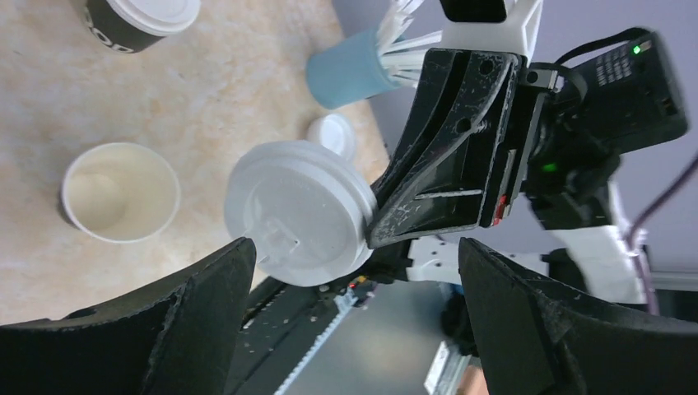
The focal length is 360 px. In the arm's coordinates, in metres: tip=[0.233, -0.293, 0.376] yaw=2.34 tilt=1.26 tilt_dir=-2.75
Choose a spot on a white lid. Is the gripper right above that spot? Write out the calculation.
White lid: pixel (301, 203)
Spot straight below the gripper: (98, 260)
Error right in the picture: about 0.002 m
Error up in the picture: about 0.022 m
Picture right, in the arm's axes = (cos(yaw), sin(yaw)) = (cos(2.34), sin(2.34)) = (-0.696, 0.718)
Picture up, in the arm's axes = (-sin(yaw), cos(yaw)) = (-0.718, -0.696)
Move = error right * picture right + error up * picture up = 0.002 * (-0.696, 0.718) + 0.022 * (-0.718, -0.696) = (-0.017, -0.014) m
Target = tip + move = (0.233, -0.293) + (-0.017, -0.014) = (0.216, -0.307) m
Distance to move = sqrt((-0.017)^2 + (-0.014)^2) = 0.022 m
Lined up (within 0.02 m)? 0.022 >= 0.02, so no
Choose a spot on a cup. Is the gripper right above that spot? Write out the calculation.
Cup: pixel (119, 188)
Spot straight below the gripper: (98, 260)
Error right in the picture: about 0.009 m
Error up in the picture: about 0.080 m
Picture right, in the arm's axes = (cos(yaw), sin(yaw)) = (cos(2.34), sin(2.34)) = (-0.696, 0.718)
Picture up, in the arm's axes = (-sin(yaw), cos(yaw)) = (-0.718, -0.696)
Move = error right * picture right + error up * picture up = 0.009 * (-0.696, 0.718) + 0.080 * (-0.718, -0.696) = (-0.064, -0.049) m
Target = tip + move = (0.233, -0.293) + (-0.064, -0.049) = (0.169, -0.342) m
Distance to move = sqrt((-0.064)^2 + (-0.049)^2) = 0.081 m
Lined up (within 0.02 m)? 0.081 >= 0.02, so no
